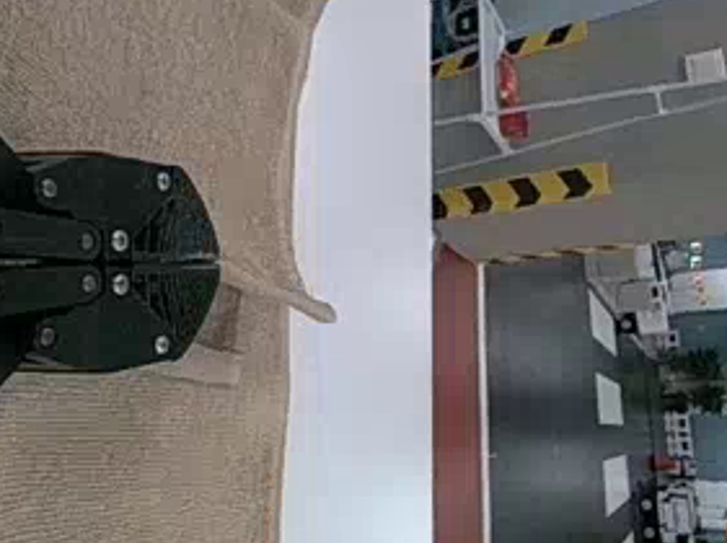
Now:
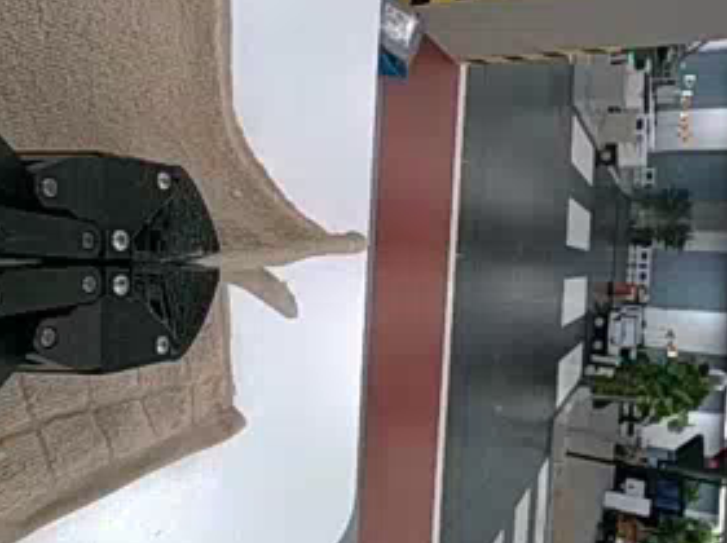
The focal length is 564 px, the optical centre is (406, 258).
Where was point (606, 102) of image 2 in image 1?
[619, 277]
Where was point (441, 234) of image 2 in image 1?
[471, 434]
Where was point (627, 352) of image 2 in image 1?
[684, 540]
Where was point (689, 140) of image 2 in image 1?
[706, 301]
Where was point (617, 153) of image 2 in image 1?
[636, 321]
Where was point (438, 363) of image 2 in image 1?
out of view
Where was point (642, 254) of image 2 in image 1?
[680, 421]
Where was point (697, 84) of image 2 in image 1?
[704, 249]
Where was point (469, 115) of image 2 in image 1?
[489, 308]
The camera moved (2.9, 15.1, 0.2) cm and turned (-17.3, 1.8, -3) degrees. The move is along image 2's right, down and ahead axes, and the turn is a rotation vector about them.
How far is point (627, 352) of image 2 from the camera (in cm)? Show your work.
Same point in image 1: (684, 540)
Lens distortion: small
Corrected for the turn = (684, 540) rotated by (17.3, -1.8, 3) degrees = (628, 359)
Disparity in y = 359 - 352 = 7 px, too small to triangulate
Depth ≈ 895.8 cm
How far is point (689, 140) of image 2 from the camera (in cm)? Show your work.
Same point in image 1: (706, 301)
Lens distortion: small
Corrected for the turn = (706, 301) rotated by (17.3, -1.8, 3) degrees = (691, 145)
Disparity in y = 145 - 140 = 5 px, too small to triangulate
Depth ≈ 1308.2 cm
